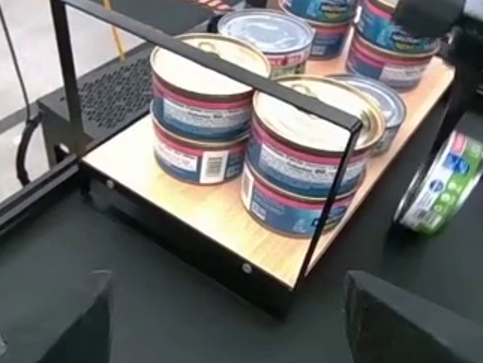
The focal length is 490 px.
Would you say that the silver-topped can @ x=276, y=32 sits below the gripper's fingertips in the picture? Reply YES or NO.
NO
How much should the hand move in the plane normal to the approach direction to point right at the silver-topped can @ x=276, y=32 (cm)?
right: 7.4 centimetres, then up: 6.2 centimetres
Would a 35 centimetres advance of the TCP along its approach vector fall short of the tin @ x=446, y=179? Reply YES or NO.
NO
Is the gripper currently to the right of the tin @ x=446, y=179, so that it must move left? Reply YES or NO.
NO
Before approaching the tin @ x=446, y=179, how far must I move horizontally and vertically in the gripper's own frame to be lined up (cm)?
right: 18.3 centimetres, then down: 4.1 centimetres
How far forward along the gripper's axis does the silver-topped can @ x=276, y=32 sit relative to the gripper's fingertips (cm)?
37.2 centimetres
